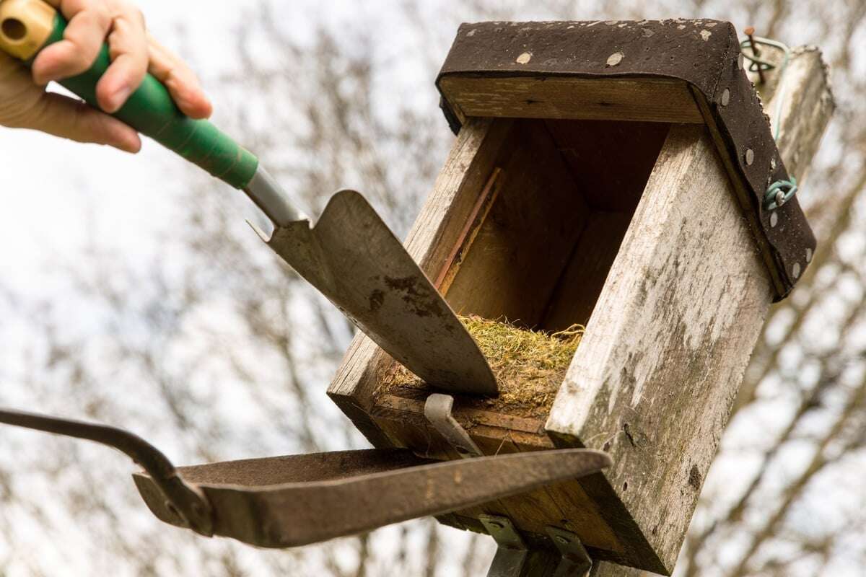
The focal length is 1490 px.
| the nest box roof at (633, 91) camera depth | 83 cm |
